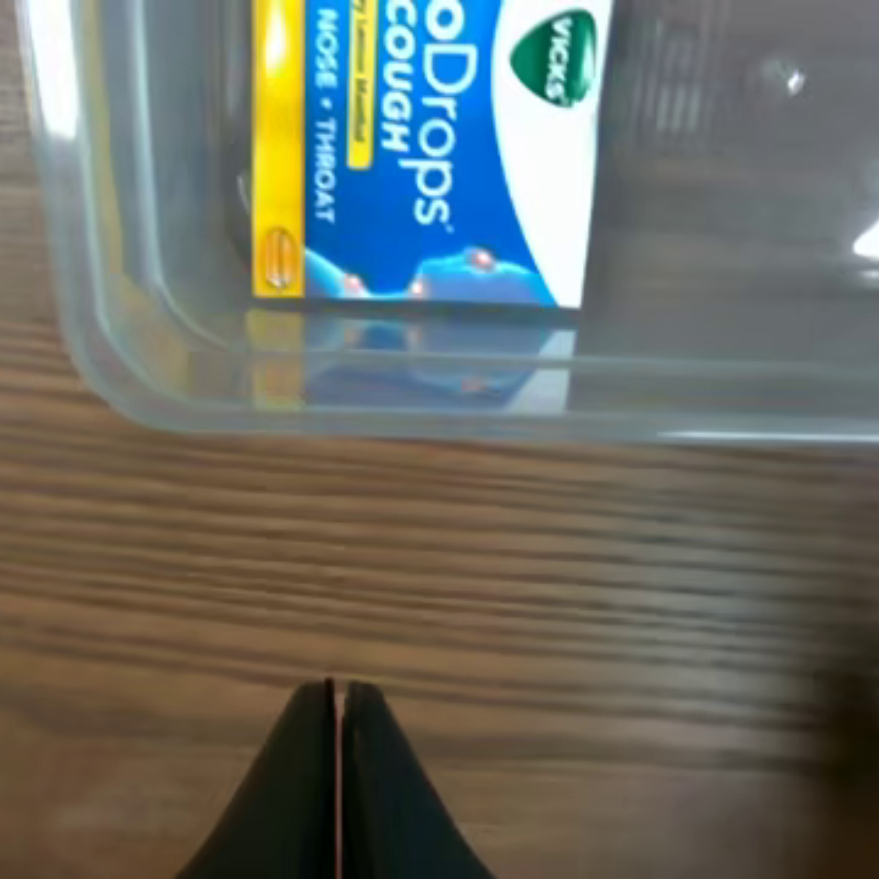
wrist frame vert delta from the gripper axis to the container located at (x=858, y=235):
up: 27 mm
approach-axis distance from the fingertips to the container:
153 mm
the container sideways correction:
right: 143 mm
